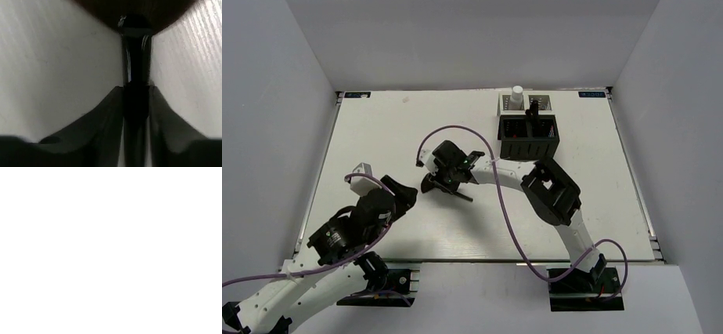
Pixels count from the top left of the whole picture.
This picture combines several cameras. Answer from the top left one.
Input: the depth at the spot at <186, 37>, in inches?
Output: ~5.2 in.
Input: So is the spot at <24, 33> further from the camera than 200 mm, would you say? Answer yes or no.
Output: No.
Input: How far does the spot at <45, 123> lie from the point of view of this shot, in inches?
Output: ~6.3 in.
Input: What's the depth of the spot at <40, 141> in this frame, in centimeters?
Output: ~7.9 cm.
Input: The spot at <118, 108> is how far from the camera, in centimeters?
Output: ~13.5 cm.
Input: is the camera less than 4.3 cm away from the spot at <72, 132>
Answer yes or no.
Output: No.
